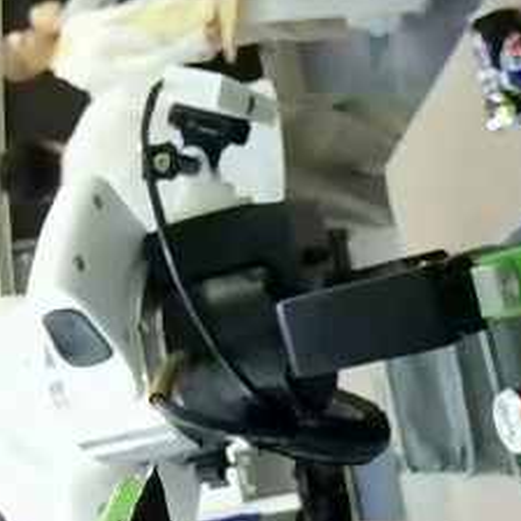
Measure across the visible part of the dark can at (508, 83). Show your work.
Real size: about 11.4 cm
Opposite edges: (494, 10), (518, 128)
Size in pixels = sqrt((518 - 494)^2 + (128 - 10)^2) = 120 px
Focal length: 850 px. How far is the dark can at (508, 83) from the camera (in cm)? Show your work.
Depth = focal length * real size / size in pixels = 850 * 11.4 / 120 = 80.8 cm
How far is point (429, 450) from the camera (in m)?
1.11
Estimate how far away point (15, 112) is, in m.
6.47
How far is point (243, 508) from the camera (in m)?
5.65
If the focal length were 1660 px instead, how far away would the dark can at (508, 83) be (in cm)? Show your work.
Depth = focal length * real size / size in pixels = 1660 * 11.4 / 120 = 157.7 cm
